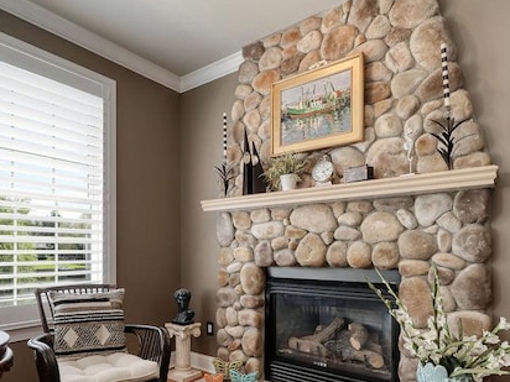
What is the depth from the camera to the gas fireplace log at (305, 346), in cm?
304.4
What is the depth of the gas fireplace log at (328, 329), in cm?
297.1
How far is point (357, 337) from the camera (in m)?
2.817
